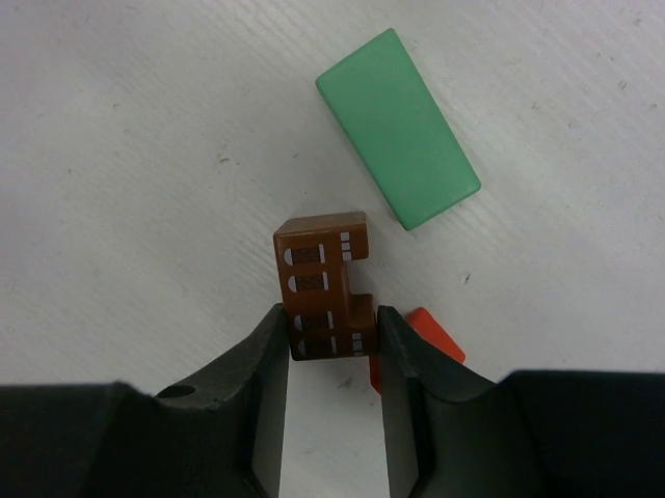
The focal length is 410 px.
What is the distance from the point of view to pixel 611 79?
0.132 meters

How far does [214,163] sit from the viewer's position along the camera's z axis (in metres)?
0.146

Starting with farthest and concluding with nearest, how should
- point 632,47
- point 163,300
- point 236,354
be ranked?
point 163,300, point 632,47, point 236,354

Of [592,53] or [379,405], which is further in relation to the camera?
[379,405]

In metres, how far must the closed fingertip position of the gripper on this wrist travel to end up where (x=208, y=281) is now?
0.051

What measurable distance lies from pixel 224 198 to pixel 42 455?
125 mm

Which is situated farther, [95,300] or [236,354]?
[95,300]

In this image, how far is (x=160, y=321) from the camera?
0.162m

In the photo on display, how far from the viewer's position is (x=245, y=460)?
7.1cm

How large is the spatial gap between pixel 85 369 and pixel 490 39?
199mm

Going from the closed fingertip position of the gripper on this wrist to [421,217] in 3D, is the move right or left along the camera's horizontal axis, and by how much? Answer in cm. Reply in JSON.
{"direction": "right", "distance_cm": 2.8}

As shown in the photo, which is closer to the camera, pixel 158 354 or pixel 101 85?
pixel 101 85

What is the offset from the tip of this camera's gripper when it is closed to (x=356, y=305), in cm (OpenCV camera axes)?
(0.7, 0.0, -0.4)

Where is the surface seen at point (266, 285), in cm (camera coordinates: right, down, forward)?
(-2.8, 1.2, 15.7)

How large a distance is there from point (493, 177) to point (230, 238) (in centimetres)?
9.7

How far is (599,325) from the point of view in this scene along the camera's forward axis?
0.506ft

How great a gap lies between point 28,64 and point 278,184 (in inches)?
3.71

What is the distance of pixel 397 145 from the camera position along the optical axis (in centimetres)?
13.0

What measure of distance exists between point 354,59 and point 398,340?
84 mm

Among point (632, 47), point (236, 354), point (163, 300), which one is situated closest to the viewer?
point (236, 354)

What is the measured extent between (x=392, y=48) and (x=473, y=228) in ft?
0.220

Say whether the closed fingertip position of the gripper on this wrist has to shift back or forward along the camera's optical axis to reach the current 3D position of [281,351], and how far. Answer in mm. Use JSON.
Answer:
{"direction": "back", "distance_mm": 33}

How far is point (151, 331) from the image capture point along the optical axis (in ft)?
0.537

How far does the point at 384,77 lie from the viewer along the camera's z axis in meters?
0.123

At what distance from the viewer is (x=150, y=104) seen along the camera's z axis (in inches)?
5.56

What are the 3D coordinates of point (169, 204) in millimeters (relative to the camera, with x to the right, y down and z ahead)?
(-63, -19, 150)

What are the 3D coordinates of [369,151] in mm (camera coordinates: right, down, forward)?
(9, -33, 131)
